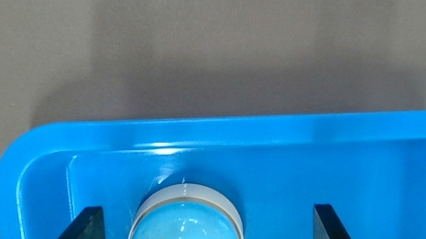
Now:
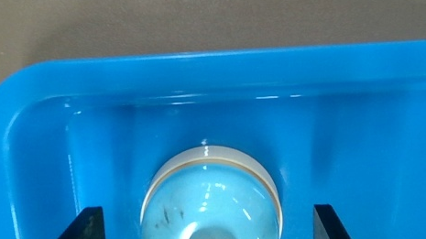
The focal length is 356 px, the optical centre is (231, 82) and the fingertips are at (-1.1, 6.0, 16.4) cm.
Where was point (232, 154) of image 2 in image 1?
[205, 192]
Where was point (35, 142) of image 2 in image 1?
[42, 183]
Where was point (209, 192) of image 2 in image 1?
[184, 226]
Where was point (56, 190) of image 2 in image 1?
[57, 220]
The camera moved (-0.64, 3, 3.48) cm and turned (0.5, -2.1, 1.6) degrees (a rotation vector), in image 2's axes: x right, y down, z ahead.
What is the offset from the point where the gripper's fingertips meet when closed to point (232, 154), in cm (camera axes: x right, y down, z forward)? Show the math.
Match in image 1: (205, 192)
Lens distortion: small
With the camera's turn undone = (205, 192) rotated by (-0.5, 2.1, -1.6) degrees = (221, 196)
Parallax in y = 196 - 154 = 42 px
Pixels from centre = 196 - 82 = 114 px
Depth = (focal length * move down - pixels from centre * move ahead) / parallax = (356 * 3 - 114 * 3.48) / 42 = (1068 - 396.72) / 42 = 671.28 / 42 = 16.0 cm
Right of the camera = (x - centre x) * depth / focal length = (232 - 231) * 16.0 / 356 = 0.0 cm
Down from the camera = (y - centre y) * depth / focal length = (154 - 82) * 16.0 / 356 = 3.2 cm
Offset = (right, down, depth) - fingertips = (0.0, 3.2, 16.0) - (-1.1, 6.0, 16.4) = (1.1, -2.8, -0.4) cm
If I closed now, would that point be between the fingertips? no
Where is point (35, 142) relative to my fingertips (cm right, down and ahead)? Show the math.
Match in image 1: (42, 183)
Lens distortion: small
With the camera's turn undone = (42, 183) rotated by (-0.5, 2.1, -1.6) degrees = (61, 189)
Parallax in y = 189 - 142 = 47 px
Pixels from centre = 189 - 82 = 107 px
Depth = (focal length * move down - pixels from centre * move ahead) / parallax = (356 * 3 - 107 * 3.48) / 47 = (1068 - 372.36) / 47 = 695.64 / 47 = 14.8 cm
Right of the camera = (x - centre x) * depth / focal length = (35 - 231) * 14.8 / 356 = -8.1 cm
Down from the camera = (y - centre y) * depth / focal length = (142 - 82) * 14.8 / 356 = 2.5 cm
Offset = (right, down, depth) - fingertips = (-8.1, 2.5, 14.8) - (-1.1, 6.0, 16.4) = (-7.0, -3.5, -1.6) cm
If I closed now, would that point be between the fingertips? no
